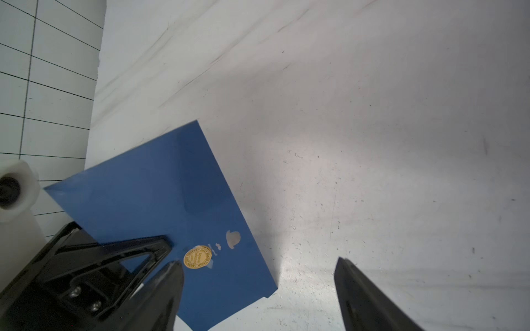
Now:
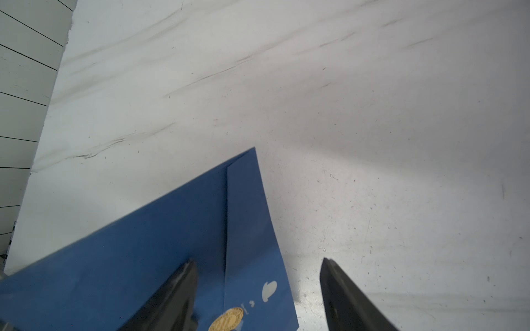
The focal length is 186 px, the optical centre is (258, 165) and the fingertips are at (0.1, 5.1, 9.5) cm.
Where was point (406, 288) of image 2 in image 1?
[377, 263]
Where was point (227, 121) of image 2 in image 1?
[206, 118]
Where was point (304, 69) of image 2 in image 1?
[265, 56]
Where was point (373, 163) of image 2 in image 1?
[335, 136]
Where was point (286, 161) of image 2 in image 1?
[255, 147]
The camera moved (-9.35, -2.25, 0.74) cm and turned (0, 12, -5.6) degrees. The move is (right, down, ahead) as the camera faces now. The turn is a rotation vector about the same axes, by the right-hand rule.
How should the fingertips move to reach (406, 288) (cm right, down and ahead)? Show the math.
Match in image 1: (377, 263)
Lens distortion: small
Without the rotation = (377, 263) rotated by (0, -12, 5.6) degrees = (319, 262)
Shift in x = 319 − 406 = -87 px
Pixels from centre = 319 − 258 = 61 px
Depth = (focal length × move right − pixels from centre × move ahead) / shift = (186 × (-9.35) − 61 × 0.74) / (-87) = (-1739.1 − 45.14) / (-87) = -1784.24 / (-87) = 20.5 cm
Right of the camera ≈ 16.4 cm
Down from the camera ≈ 12.6 cm
From the fingertips = (right, down, depth) − fingertips = (16.4, 12.6, 20.5) − (0.1, 5.1, 9.5) = (16.3, 7.5, 11.0) cm
Is that point where the fingertips would close? no
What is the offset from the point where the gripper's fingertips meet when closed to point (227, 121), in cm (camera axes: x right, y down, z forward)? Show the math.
Match in image 1: (206, 118)
Lens distortion: small
Without the rotation = (206, 118) rotated by (0, -12, 5.6) degrees = (166, 107)
Shift in x = 166 − 227 = -61 px
Pixels from centre = 166 − 258 = -92 px
Depth = (focal length × move right − pixels from centre × move ahead) / shift = (186 × (-9.35) − (-92) × 0.74) / (-61) = (-1739.1 − (-68.08)) / (-61) = -1671.02 / (-61) = 27.4 cm
Right of the camera ≈ -4.5 cm
Down from the camera ≈ -6.0 cm
From the fingertips = (right, down, depth) − fingertips = (-4.5, -6.0, 27.4) − (0.1, 5.1, 9.5) = (-4.6, -11.1, 17.9) cm
Is that point where the fingertips would close? no
